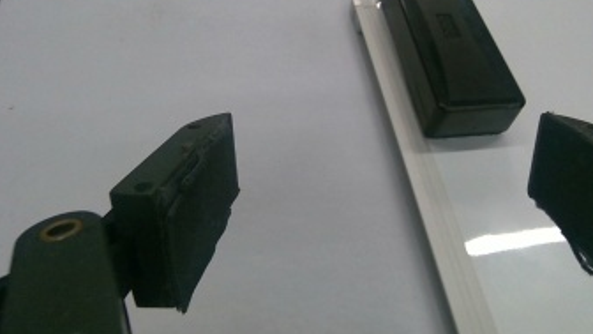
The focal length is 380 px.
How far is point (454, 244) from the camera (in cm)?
17.6
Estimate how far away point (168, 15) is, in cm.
26.0
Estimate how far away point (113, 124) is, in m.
0.206
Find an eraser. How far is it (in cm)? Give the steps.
Pixel: (450, 45)
Edge pixels: (401, 63), (489, 35)
Apparent span = sqrt((489 - 401)^2 + (63 - 35)^2) = 92 px
Physical span: about 5.3 cm
Distance from the camera = focal length * physical span / apparent span = 380 * 5.3 / 92 = 21.9 cm
